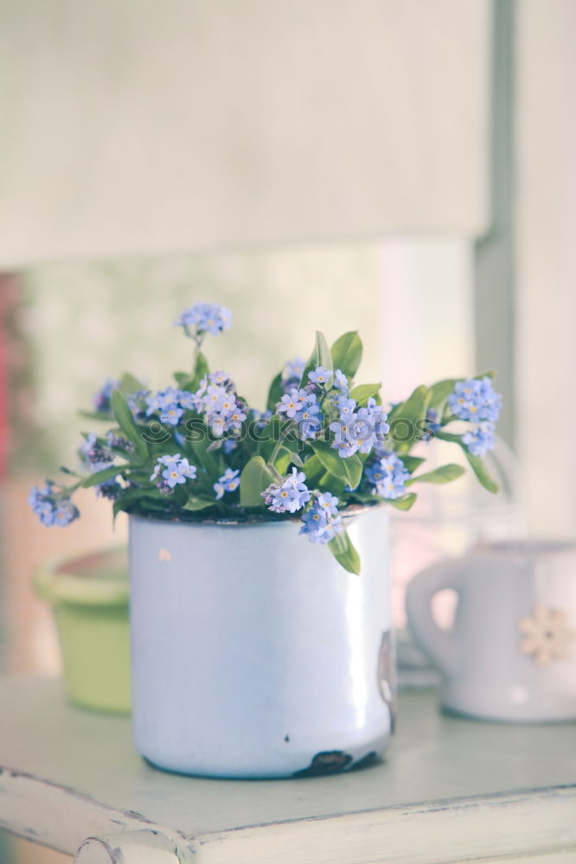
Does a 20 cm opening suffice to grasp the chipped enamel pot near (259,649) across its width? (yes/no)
yes
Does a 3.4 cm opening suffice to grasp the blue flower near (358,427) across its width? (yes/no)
yes
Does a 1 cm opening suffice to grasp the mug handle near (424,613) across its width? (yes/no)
no
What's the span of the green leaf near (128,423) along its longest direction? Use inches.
1.1 in
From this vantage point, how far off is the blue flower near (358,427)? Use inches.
21.1 in
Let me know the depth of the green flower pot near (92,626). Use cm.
67.8 cm
